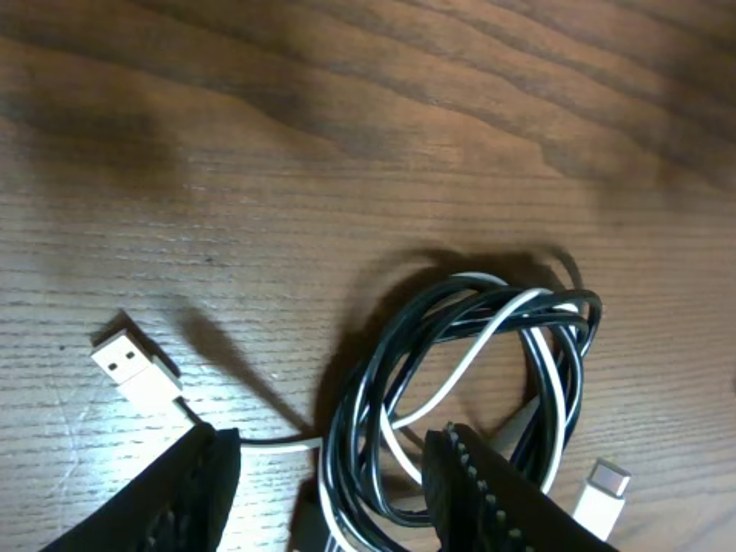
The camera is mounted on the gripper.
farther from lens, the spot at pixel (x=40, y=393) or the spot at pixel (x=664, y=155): The spot at pixel (x=664, y=155).
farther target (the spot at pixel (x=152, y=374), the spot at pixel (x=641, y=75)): The spot at pixel (x=641, y=75).
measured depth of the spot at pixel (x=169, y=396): 15.1 cm.
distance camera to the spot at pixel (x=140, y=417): 14.9 cm.
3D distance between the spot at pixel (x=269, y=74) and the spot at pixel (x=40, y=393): 11.2 cm.
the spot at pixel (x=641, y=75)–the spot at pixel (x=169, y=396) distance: 21.0 cm.
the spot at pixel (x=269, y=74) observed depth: 14.0 cm.
